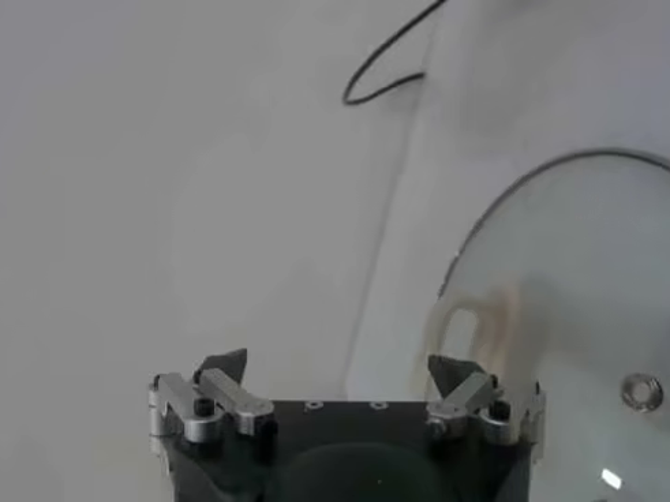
[INFO] distance from camera to the lid at column 599, row 314 (cm): 23.1
[INFO] the point at column 355, row 464 depth value (cm): 12.9
[INFO] the point at column 313, row 445 distance from viewpoint (cm): 14.2
